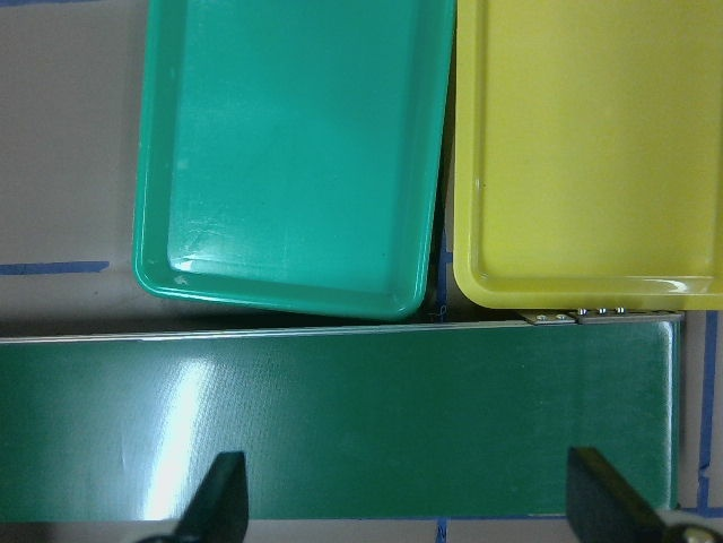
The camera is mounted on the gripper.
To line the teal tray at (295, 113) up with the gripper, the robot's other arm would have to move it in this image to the right.
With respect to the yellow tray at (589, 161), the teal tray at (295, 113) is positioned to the left in the frame.
